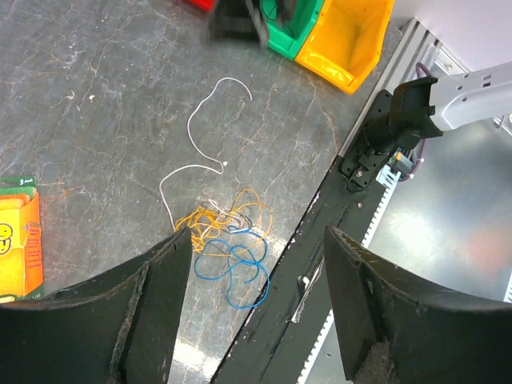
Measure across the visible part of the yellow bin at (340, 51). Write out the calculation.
Physical size ≈ 11.6 cm
Edges: (317, 20), (380, 52)
Apparent size = √((380 − 317)² + (52 − 20)²) = 71 px
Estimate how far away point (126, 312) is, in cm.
7.6
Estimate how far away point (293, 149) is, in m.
0.52
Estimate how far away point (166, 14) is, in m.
0.48
